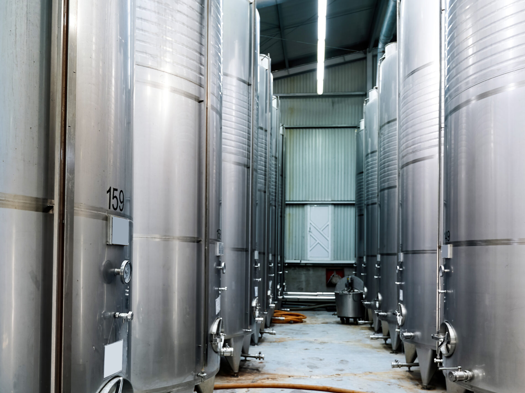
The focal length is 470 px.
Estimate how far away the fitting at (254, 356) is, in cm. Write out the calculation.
Edge pixels: (240, 356), (264, 356)
Actual size ≈ 35.2 cm
Apparent size = 264 - 240 = 24 px
Distance = focal length · actual size / apparent size = 470 · 35.2 / 24 = 689.3 cm
